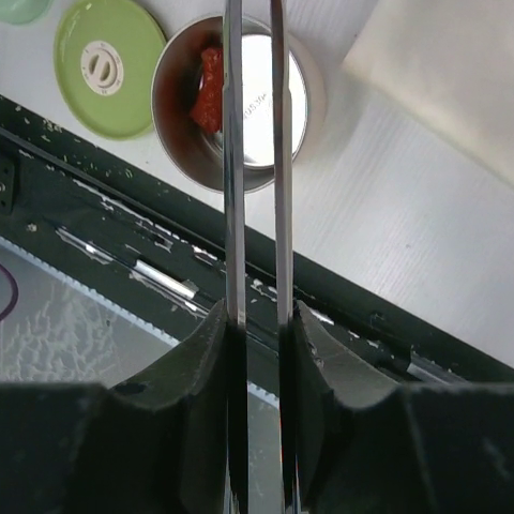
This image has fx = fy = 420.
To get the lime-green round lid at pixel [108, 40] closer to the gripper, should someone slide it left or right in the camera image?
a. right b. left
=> a
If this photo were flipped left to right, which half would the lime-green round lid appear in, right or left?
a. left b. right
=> b
